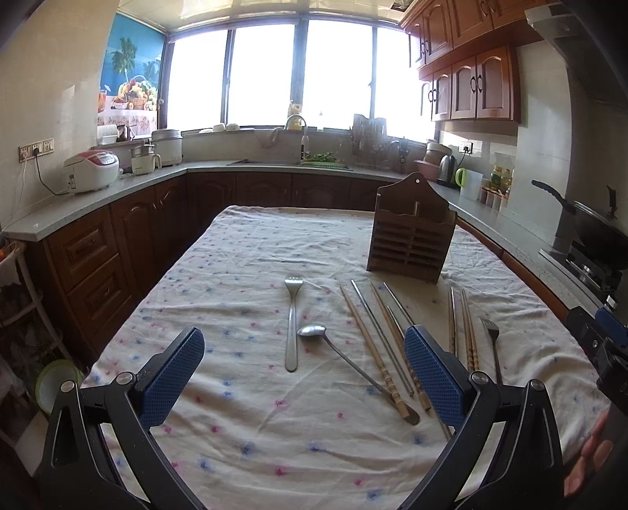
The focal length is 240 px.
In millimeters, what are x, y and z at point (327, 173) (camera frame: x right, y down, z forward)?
(147, -498, 1368)

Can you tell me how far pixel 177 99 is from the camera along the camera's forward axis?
1783 millimetres

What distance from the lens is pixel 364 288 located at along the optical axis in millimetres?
383

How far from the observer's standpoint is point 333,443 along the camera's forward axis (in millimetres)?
161

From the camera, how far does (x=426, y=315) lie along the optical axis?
322 millimetres

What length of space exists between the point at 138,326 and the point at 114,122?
76.04 inches

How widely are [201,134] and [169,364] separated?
2.224 m

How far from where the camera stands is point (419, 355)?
0.090m

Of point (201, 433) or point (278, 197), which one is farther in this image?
point (278, 197)

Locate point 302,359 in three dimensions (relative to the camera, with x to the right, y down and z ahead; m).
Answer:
(0.000, 0.112, 0.251)

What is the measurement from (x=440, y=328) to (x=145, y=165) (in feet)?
5.422

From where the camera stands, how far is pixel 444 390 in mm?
65

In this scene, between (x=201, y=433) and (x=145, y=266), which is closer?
(x=201, y=433)

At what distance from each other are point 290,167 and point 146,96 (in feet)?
5.375

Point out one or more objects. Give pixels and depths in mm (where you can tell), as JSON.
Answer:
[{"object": "sink", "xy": [291, 161]}, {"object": "spoon", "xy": [345, 357], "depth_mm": 254}, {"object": "table", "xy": [251, 255], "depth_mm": 457}, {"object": "brown wooden utensil holder", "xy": [412, 232], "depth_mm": 381}, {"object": "fork", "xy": [293, 322], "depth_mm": 303}]

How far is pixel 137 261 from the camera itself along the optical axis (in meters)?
1.022

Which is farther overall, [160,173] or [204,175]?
[204,175]

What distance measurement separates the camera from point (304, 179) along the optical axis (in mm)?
1406
